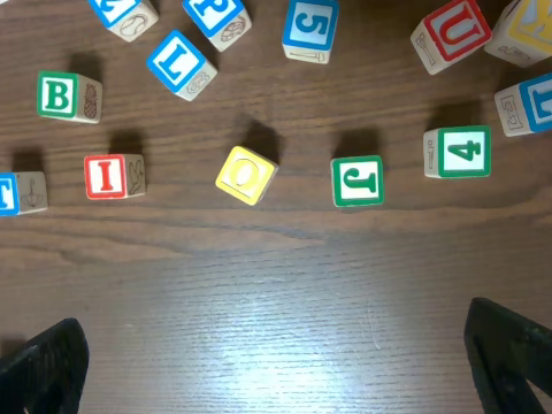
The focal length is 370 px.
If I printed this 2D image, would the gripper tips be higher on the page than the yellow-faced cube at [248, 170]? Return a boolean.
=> False
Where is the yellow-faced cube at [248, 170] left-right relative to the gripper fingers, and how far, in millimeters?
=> Left by 11 mm
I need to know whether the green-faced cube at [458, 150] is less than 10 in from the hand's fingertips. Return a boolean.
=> True
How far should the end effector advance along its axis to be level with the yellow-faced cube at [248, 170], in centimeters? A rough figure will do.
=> 15 cm
